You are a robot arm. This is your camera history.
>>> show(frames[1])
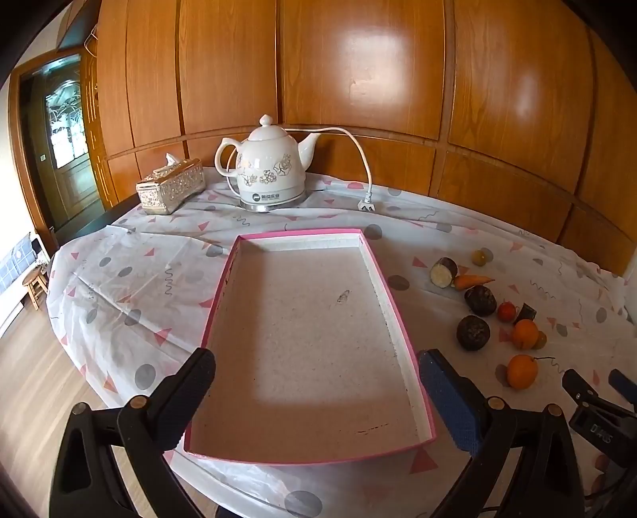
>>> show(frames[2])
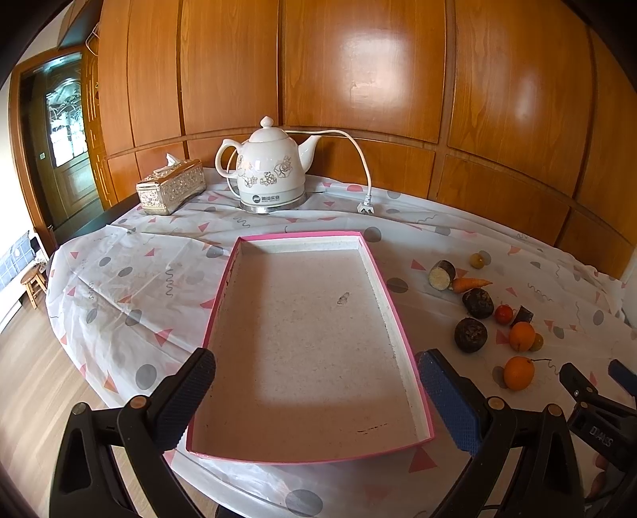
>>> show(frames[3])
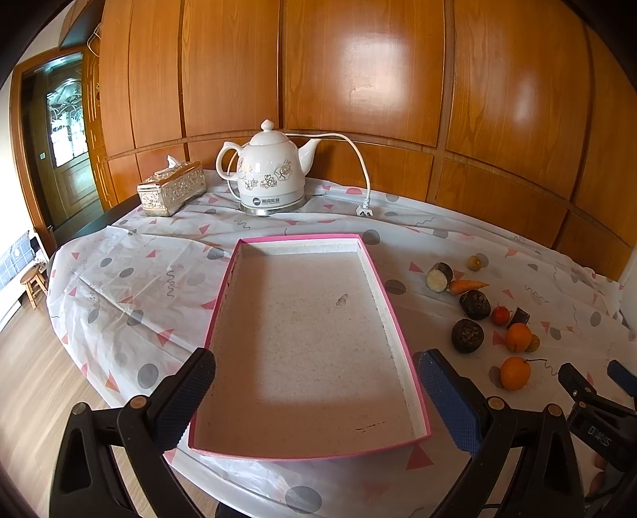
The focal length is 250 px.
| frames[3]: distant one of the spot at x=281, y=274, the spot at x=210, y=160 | spot at x=210, y=160 |
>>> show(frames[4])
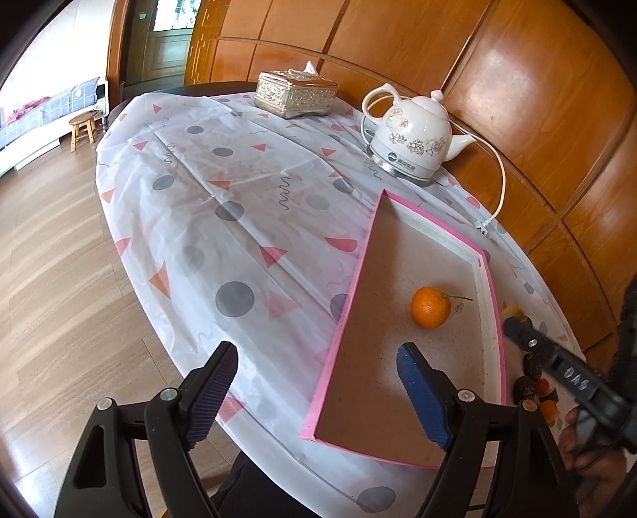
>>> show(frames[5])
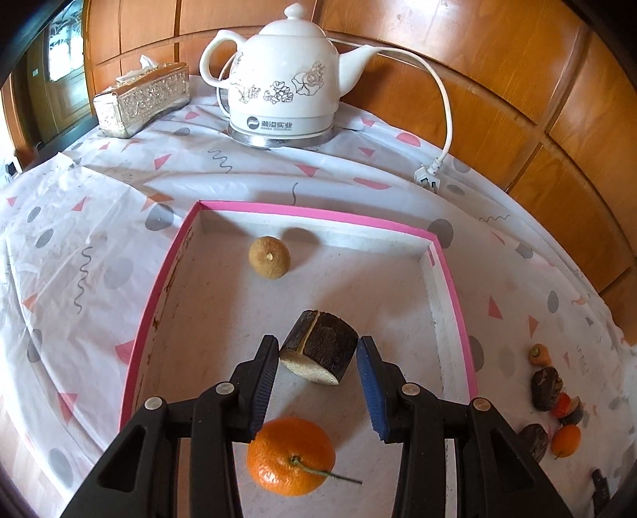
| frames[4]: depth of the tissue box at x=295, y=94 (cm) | 39.0 |
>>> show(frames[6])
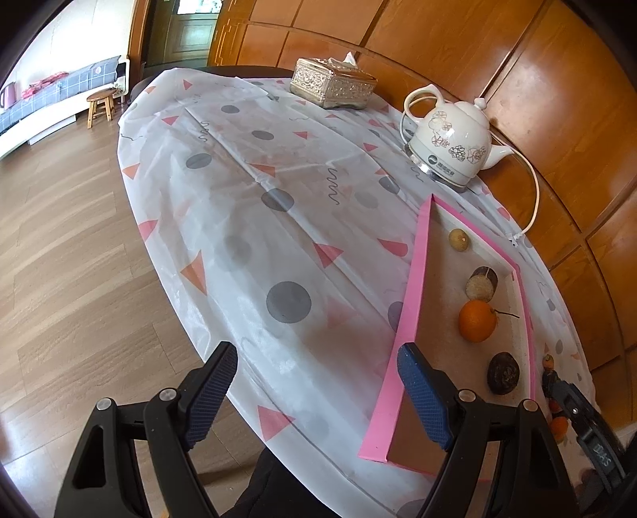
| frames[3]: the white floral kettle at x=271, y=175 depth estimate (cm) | 42.1 |
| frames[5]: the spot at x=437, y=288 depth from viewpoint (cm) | 15.9 |
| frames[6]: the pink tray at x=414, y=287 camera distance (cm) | 17.8 |
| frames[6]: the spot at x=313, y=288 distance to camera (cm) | 16.7 |
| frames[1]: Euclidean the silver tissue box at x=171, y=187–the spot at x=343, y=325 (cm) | 50.2 |
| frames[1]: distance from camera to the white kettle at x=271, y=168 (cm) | 40.8 |
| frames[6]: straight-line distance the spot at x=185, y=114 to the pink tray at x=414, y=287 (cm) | 35.3 |
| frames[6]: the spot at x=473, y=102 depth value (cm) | 34.9 |
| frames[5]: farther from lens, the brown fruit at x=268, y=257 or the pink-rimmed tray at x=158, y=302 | brown fruit |
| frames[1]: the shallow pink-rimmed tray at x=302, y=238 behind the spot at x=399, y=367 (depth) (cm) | 13.8 |
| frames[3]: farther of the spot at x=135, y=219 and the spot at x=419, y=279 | spot at x=135, y=219 |
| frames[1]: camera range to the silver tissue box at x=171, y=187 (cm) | 47.0 |
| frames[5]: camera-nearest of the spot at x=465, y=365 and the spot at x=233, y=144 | spot at x=465, y=365 |
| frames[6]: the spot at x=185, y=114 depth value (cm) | 24.7 |
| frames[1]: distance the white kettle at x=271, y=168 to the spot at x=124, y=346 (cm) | 36.9 |
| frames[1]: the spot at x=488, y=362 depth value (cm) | 20.4 |
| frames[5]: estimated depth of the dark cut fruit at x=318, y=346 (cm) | 10.4 |
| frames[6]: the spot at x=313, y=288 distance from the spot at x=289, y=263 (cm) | 2.5 |
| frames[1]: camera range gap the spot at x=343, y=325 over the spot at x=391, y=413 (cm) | 7.3 |
